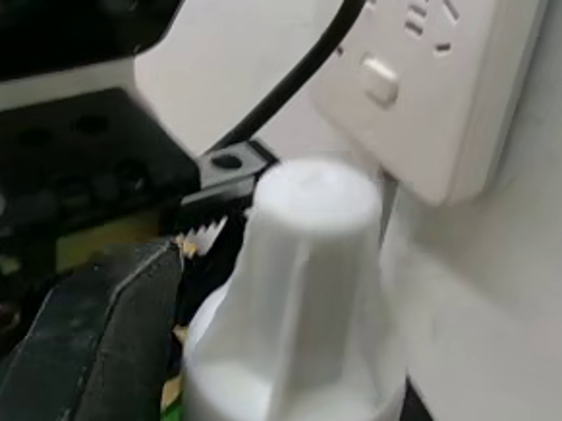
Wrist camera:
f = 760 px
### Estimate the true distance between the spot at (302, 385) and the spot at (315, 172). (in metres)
My estimate is 0.025 m.

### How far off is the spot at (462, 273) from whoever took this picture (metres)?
It's 0.317 m away.

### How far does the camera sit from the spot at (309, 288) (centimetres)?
Depth: 8.7 cm.

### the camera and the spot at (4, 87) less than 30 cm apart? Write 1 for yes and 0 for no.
1

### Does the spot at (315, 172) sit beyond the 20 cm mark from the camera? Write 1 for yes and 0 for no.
0

